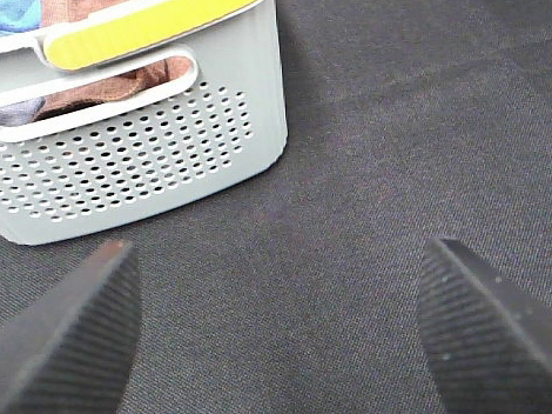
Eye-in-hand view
On which side, left or right, of the fingers is the grey perforated basket at column 140, row 167?
Left

Please report the distance between the lens and the grey perforated basket at column 140, row 167. [cm] No need to be exact.
39 centimetres

